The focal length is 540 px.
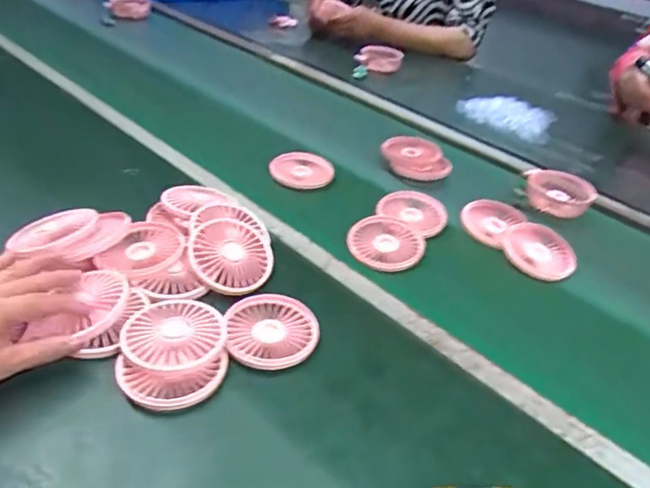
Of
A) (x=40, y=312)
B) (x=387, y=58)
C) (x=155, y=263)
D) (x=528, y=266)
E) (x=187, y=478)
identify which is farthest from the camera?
(x=387, y=58)

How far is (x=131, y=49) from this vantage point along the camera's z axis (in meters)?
0.866

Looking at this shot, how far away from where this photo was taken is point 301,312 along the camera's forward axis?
20.77 inches

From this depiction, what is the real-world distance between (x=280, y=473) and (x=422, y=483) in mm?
108

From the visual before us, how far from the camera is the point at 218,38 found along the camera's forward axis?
97.7 cm

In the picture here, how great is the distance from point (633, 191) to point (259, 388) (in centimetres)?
77.2

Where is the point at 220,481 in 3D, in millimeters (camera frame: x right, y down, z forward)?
(-75, 172, 393)

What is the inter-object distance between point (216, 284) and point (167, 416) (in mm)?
144

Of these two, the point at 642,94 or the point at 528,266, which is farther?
the point at 642,94

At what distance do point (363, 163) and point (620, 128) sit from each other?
532 millimetres

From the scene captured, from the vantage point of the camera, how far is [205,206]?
1.975 feet

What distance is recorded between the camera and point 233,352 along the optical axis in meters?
0.473

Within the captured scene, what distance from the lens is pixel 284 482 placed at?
402mm

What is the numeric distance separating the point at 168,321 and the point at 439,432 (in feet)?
0.820

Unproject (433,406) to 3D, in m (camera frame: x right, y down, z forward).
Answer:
(0.091, 0.137, 0.455)

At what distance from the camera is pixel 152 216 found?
0.590 metres

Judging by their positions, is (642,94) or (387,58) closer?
(642,94)

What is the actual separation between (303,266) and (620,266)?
48.3 cm

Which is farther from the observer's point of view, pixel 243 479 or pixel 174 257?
pixel 174 257

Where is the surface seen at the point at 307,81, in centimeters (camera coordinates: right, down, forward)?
(-3.0, -27.0, 90.0)

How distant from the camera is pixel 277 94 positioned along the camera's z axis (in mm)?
892

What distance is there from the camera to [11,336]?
0.414 meters

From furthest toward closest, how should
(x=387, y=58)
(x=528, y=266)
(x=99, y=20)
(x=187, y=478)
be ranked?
1. (x=387, y=58)
2. (x=99, y=20)
3. (x=528, y=266)
4. (x=187, y=478)
